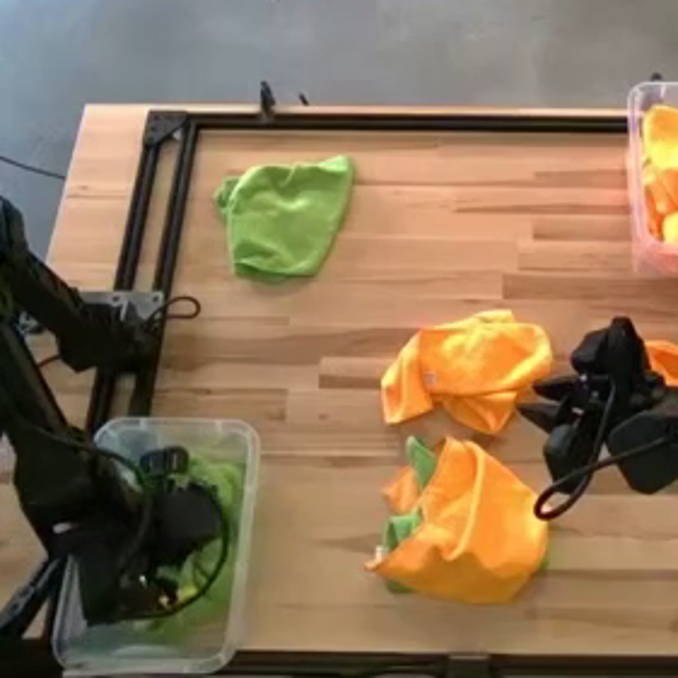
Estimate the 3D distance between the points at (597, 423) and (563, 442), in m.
0.06
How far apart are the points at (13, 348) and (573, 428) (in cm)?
48.8
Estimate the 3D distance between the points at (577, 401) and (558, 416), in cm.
7.7
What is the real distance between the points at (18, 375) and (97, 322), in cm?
23.1
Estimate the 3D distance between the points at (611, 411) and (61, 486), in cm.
49.2
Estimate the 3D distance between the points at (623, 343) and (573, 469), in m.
0.12
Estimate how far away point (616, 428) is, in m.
0.69
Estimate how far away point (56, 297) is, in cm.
80.3
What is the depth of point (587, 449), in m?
0.68
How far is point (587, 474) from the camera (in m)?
0.68
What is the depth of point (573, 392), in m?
0.77
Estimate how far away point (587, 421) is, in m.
0.70
